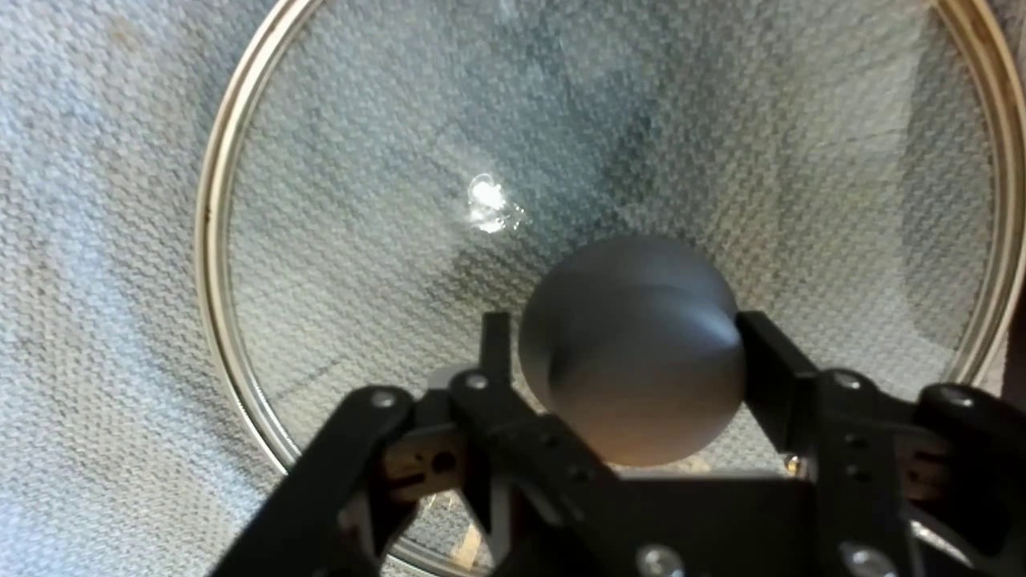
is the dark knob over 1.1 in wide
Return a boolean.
true
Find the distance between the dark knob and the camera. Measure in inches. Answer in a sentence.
The depth is 5.6 in.
